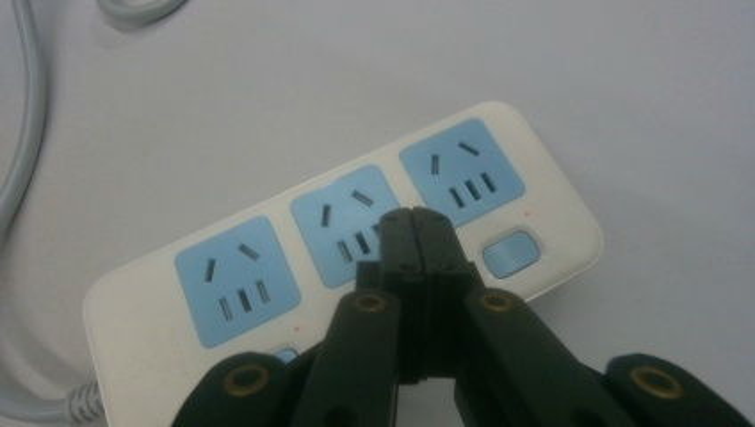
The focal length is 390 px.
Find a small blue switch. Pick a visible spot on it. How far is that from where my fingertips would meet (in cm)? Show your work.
Where the fingertips would meet: at (407, 235), depth ≈ 11.2 cm
Small blue switch: at (511, 251), depth ≈ 12.6 cm
Forward = object depth - fingertip depth = 12.6 - 11.2 = 1.4 cm
Right of the fingertips ≈ 3.5 cm
Down from the fingertips ≈ 0.6 cm
Straight-line distance = √(forward² + right² + down²) = √(1.4² + 3.5² + 0.6²) = 3.8 cm
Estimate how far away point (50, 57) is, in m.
0.193
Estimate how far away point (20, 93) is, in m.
0.187
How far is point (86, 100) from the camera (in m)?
0.185
